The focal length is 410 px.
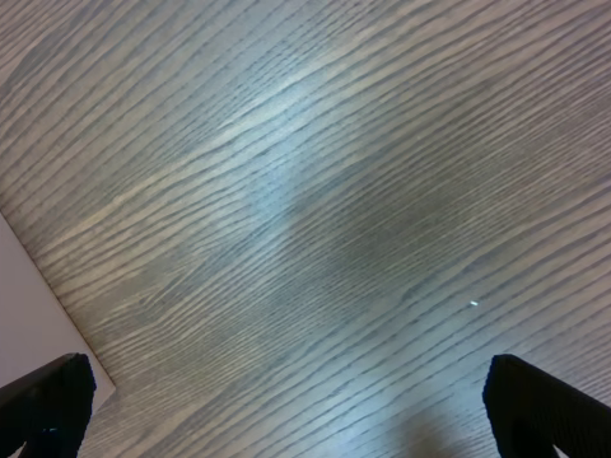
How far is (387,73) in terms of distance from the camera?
27.0 cm

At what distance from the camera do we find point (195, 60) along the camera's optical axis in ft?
0.90

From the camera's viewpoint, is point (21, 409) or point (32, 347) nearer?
point (21, 409)

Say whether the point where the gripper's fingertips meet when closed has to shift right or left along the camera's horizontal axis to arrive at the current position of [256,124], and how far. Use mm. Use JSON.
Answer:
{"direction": "left", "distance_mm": 28}

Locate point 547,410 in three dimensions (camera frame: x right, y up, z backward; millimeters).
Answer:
(43, -32, -75)

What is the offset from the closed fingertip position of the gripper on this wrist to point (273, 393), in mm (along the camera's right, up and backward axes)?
(-19, -90, -217)

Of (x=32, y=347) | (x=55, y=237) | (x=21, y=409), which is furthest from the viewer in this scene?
(x=55, y=237)

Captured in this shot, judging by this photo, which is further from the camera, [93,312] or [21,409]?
[93,312]

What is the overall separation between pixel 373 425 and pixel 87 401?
26.5 cm

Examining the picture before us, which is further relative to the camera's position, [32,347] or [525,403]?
[32,347]

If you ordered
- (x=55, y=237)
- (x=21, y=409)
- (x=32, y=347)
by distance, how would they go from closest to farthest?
1. (x=21, y=409)
2. (x=32, y=347)
3. (x=55, y=237)

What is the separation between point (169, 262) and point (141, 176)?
66 millimetres

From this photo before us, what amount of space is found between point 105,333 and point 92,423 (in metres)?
0.08

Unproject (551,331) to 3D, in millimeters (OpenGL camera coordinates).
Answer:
(169, -71, -293)

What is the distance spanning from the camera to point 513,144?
27.4cm

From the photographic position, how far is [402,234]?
287 millimetres

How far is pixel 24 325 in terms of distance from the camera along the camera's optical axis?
268 mm

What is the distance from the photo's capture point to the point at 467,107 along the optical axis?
27.1 centimetres

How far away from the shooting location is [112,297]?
12.06 inches

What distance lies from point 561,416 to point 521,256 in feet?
0.78

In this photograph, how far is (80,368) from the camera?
0.09 metres

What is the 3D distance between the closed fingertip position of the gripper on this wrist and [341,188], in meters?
0.20

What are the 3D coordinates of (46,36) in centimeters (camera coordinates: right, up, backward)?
(-18.2, 13.5, -27.6)

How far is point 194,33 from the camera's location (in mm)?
272

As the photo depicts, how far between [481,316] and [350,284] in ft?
0.31

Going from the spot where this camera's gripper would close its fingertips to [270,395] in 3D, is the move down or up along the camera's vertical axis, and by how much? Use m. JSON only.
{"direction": "down", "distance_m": 0.092}

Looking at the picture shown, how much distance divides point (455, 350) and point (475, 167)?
0.13 metres
